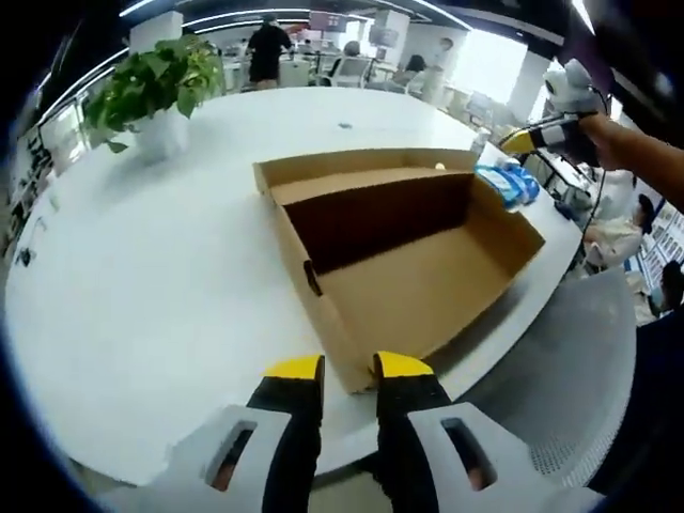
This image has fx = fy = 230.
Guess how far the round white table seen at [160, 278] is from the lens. 8.1 in
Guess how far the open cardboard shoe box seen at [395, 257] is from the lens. 10.9 in
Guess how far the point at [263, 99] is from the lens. 25.8 in
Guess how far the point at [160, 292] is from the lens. 7.7 in
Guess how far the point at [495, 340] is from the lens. 8.9 in
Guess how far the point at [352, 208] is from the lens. 8.9 in
